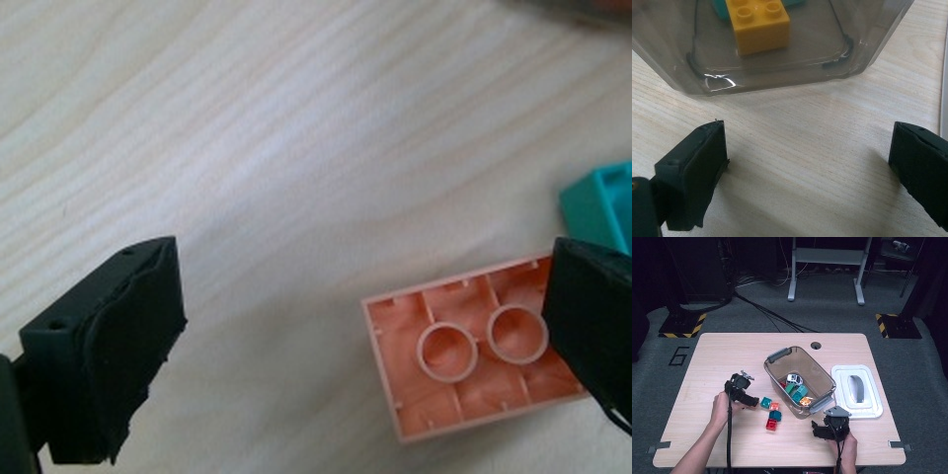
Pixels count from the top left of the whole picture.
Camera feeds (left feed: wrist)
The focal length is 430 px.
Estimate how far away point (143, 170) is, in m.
0.134
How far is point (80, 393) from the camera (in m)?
0.062
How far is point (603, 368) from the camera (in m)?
0.075
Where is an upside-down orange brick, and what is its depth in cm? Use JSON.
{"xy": [468, 360], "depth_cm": 10.2}
